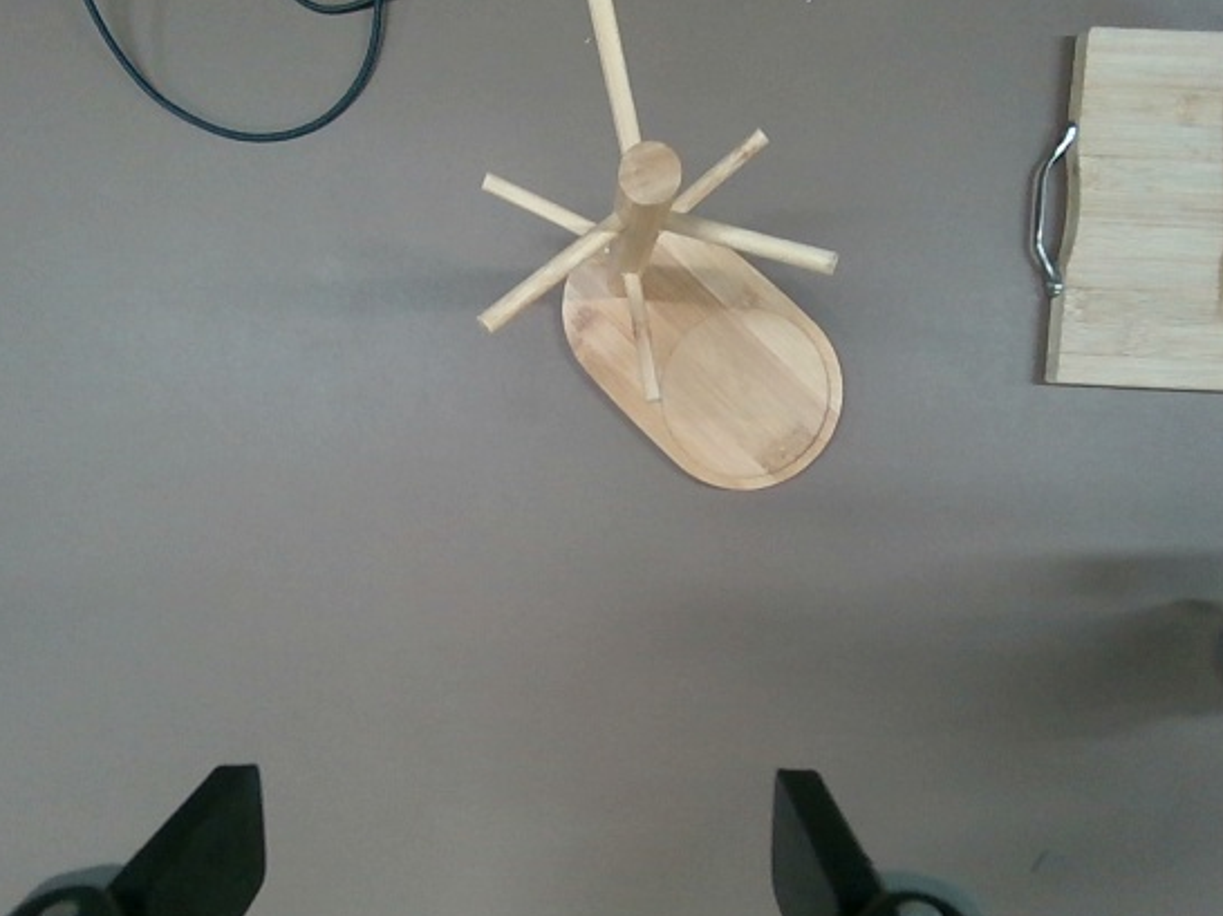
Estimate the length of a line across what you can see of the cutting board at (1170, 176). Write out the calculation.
Real size ≈ 24.0 cm
Edge pixels: (1163, 388), (1175, 33)
Apparent size = √((1175 - 1163)² + (388 - 33)²) = 355 px
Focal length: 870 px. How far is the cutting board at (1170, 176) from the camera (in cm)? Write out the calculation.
Depth = focal length × real size / apparent size = 870 × 24.0 / 355 = 58.8 cm
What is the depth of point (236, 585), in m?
0.643
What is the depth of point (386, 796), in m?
0.657
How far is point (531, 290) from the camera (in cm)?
37.3
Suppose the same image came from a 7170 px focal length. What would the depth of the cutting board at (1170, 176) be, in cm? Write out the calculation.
Depth = focal length × real size / apparent size = 7170 × 24.0 / 355 = 484.7 cm
